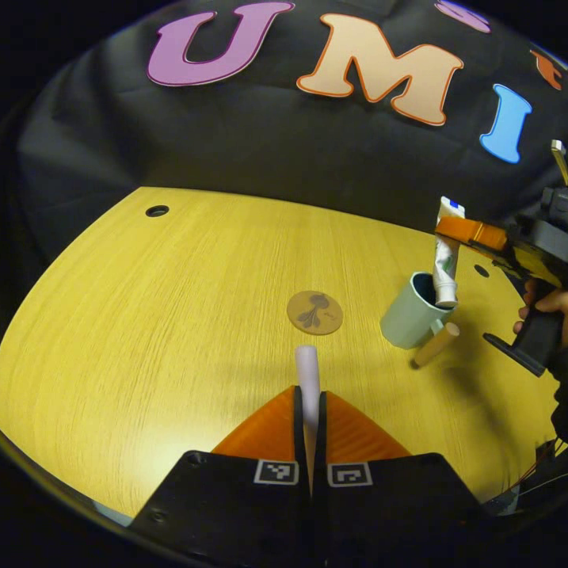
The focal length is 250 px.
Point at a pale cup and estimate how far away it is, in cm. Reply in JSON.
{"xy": [413, 314], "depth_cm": 30.7}
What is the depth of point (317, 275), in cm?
44.7
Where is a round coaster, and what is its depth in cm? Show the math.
Pixel: (315, 311)
Edge pixels: (287, 313), (343, 313)
Apparent size = 343 - 287 = 56 px
Physical size ≈ 8.8 cm
Depth = focal length · physical size / apparent size = 250 · 8.8 / 56 = 39.3 cm
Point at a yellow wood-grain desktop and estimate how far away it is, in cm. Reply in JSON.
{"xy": [141, 332], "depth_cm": 27.3}
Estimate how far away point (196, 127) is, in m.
0.41
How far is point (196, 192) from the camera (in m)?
0.56
